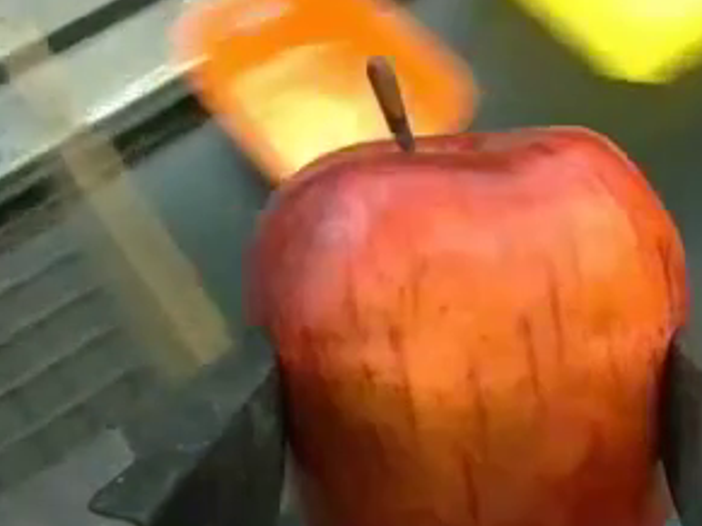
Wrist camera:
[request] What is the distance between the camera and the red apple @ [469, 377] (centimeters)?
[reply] 8.7
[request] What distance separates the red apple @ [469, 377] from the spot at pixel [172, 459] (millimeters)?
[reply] 34
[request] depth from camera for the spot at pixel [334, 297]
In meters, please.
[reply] 0.091
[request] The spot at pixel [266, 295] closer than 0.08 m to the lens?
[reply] No.
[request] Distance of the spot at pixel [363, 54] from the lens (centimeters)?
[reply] 48.2
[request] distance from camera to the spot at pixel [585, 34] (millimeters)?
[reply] 473
